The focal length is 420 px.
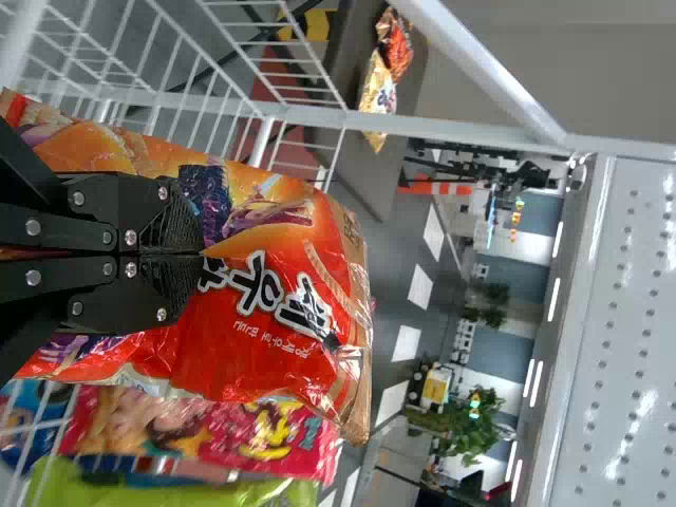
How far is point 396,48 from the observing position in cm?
118.5

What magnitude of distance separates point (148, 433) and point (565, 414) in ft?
1.087

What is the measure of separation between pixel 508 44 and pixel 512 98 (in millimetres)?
1636

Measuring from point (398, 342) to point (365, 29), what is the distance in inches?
205.22

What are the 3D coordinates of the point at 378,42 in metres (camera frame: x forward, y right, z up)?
(1.153, 0.100, 0.582)

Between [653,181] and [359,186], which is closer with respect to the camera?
[653,181]

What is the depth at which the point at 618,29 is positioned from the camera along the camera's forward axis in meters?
1.471

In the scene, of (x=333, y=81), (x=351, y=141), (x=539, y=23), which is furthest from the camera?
(x=539, y=23)

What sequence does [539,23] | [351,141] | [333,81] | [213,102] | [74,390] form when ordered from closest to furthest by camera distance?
[74,390] < [213,102] < [333,81] < [351,141] < [539,23]

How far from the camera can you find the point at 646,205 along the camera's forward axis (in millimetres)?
336

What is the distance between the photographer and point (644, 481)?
0.981ft

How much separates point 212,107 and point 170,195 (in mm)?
398

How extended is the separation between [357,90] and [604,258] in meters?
0.892

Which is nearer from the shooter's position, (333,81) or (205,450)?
(205,450)

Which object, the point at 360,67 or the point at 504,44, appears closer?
the point at 360,67

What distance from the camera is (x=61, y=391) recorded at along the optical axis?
12.81 inches

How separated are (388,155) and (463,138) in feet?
3.648

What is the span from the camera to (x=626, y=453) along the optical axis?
30.6 centimetres

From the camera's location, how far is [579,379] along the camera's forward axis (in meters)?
0.325

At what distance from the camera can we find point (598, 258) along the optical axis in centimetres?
33.8

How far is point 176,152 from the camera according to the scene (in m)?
0.224

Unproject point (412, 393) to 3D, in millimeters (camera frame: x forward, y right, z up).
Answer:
(7187, 1205, -2470)

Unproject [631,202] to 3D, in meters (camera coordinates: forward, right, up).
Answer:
(0.340, 0.238, 0.040)
